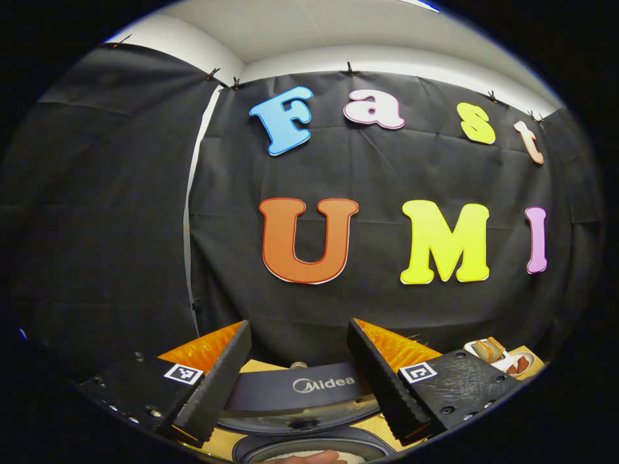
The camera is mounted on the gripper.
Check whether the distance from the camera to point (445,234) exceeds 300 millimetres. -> Yes.
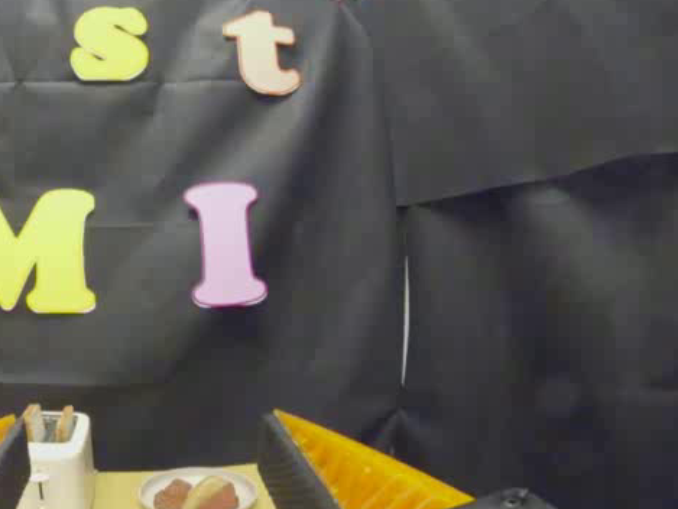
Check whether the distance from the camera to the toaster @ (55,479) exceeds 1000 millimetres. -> No.
